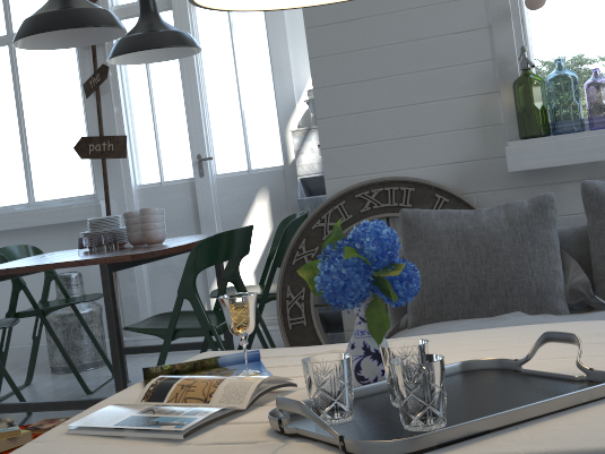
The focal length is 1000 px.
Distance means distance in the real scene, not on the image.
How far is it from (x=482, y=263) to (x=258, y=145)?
12.0ft

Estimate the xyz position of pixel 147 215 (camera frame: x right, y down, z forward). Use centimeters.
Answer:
(-86, -6, 549)

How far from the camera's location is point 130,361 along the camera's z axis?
7448 mm

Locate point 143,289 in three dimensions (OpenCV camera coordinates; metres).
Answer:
(-1.25, 0.49, 7.78)

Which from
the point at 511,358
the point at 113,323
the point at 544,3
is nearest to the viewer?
the point at 511,358

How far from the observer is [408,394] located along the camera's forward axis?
5.68 ft

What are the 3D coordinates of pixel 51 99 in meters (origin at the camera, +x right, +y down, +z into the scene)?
(-2.03, -1.03, 7.93)

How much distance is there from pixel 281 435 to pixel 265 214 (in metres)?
5.67

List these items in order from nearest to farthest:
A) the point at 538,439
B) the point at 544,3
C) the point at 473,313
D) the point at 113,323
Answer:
1. the point at 538,439
2. the point at 473,313
3. the point at 544,3
4. the point at 113,323

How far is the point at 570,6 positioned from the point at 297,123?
118 inches

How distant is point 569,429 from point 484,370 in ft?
1.64

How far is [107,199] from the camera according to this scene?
7544mm

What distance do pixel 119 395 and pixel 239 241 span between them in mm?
2374

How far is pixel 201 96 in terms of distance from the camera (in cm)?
754

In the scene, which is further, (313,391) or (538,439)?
(313,391)

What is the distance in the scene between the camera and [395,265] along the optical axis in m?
2.11

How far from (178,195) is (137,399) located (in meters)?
5.44

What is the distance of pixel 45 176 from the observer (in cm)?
800

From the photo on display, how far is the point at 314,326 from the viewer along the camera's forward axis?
4797 millimetres

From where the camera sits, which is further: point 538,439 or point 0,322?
point 0,322

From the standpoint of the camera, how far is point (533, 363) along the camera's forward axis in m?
2.23

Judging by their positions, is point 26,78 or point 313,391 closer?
point 313,391

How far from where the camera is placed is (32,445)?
1.95m
